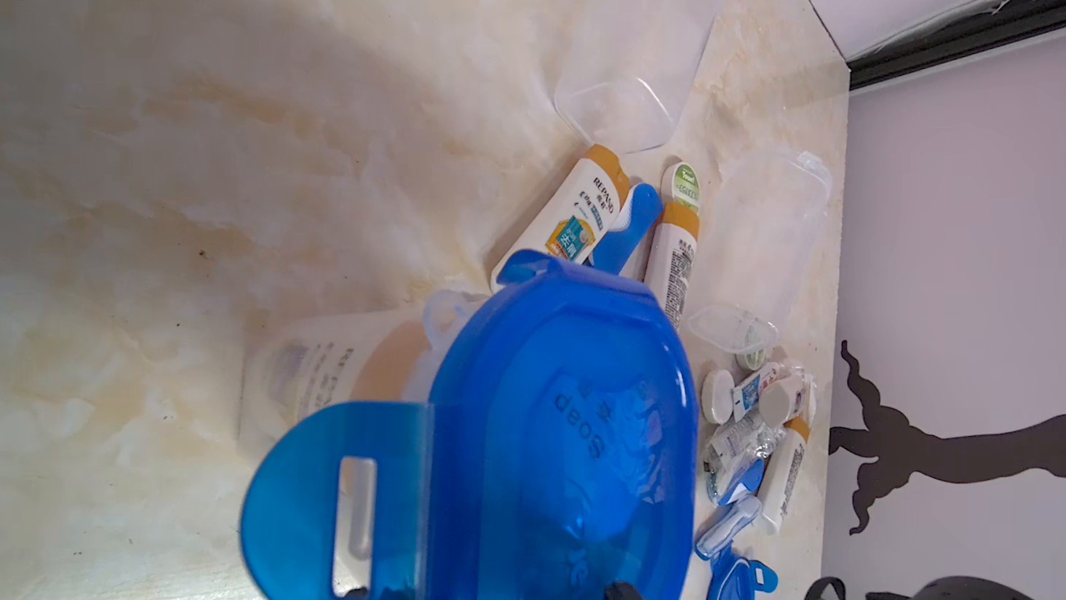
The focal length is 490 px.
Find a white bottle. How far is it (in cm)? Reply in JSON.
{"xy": [582, 208], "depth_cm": 28.3}
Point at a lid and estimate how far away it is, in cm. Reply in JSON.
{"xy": [548, 363], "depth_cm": 9.4}
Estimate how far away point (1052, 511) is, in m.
0.56
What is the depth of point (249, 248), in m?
0.19
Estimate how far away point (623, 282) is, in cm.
11.2
